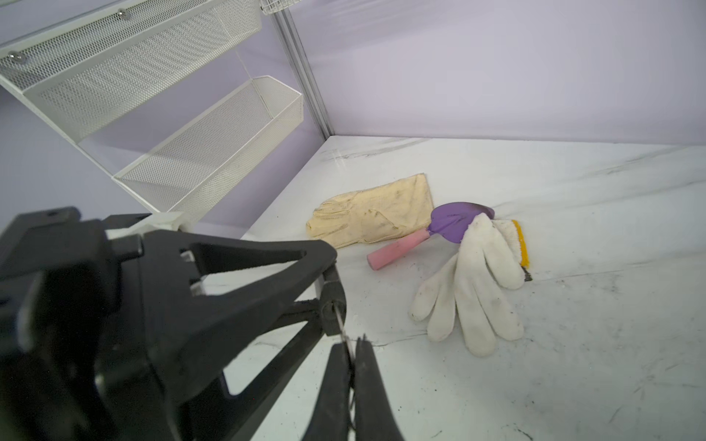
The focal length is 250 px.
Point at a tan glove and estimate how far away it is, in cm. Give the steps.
Pixel: (386, 212)
Opposite edges: (307, 232), (431, 199)
Size in the image = √((431 - 307)² + (232 - 199)²) = 128 px
True size ≈ 24.3 cm
Depth = focal length · true size / size in the image = 250 · 24.3 / 128 = 47.5 cm
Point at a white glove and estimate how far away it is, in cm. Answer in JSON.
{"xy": [462, 288], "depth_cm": 31.5}
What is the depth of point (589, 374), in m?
0.241
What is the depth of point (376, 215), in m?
0.463
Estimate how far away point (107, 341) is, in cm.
5.9
